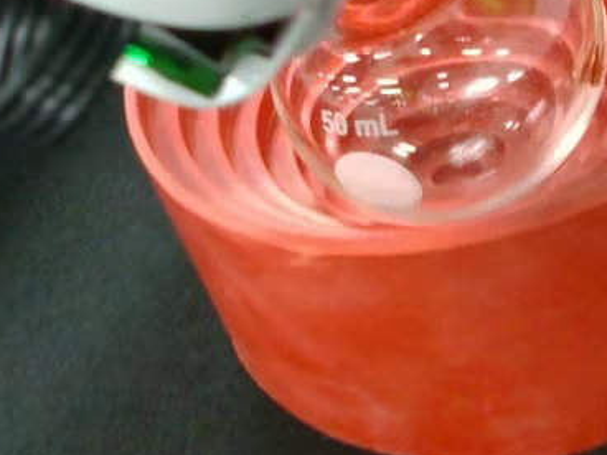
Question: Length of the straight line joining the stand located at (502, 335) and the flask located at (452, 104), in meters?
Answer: 0.034 meters

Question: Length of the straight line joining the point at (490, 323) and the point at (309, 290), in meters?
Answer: 0.023 meters

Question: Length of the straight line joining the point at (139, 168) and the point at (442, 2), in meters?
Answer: 0.097 meters

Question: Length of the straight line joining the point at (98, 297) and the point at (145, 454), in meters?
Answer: 0.039 meters

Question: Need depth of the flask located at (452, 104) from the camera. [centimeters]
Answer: 14.1 centimeters

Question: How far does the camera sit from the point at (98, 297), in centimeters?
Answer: 19.3 centimeters

